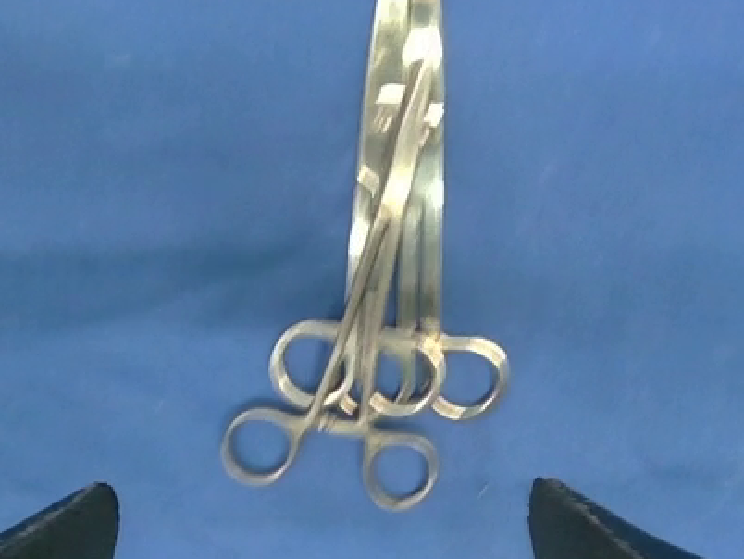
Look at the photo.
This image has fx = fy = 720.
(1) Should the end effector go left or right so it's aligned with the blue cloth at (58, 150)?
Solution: Left.
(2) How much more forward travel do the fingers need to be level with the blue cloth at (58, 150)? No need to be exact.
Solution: 10 cm.
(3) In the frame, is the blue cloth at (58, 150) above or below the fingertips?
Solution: Above.
